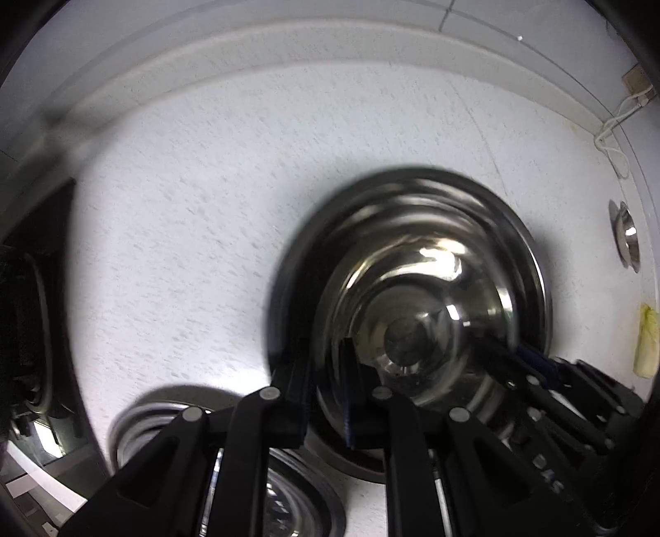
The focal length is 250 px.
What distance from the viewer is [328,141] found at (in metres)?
0.17

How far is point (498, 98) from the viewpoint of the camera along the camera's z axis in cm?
19.9

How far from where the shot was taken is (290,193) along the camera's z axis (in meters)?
0.16

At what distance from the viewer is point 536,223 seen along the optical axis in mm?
183

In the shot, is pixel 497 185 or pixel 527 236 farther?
pixel 497 185

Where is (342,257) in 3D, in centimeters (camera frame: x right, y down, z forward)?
(0.7, -1.0, 12.7)

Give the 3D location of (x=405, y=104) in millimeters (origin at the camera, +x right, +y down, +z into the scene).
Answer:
(70, -154, 180)

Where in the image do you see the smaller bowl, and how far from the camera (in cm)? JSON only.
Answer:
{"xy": [417, 318], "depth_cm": 14.3}

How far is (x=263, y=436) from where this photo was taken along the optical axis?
2.34 inches

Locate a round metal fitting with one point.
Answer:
[627, 238]

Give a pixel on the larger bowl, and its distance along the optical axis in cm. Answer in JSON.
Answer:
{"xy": [413, 186], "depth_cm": 11.6}

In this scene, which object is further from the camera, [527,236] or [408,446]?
[527,236]

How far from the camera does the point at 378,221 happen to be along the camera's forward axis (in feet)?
0.42

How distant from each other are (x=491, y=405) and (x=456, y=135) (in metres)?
0.22

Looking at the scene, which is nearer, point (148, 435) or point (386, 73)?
point (148, 435)

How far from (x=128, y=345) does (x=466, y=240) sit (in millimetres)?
242

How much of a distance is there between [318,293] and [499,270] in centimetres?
10.9

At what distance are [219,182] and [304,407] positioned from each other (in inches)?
6.10

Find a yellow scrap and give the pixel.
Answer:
(648, 343)

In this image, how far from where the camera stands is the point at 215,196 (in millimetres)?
158

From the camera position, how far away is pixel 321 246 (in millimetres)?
119

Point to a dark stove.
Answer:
(29, 331)
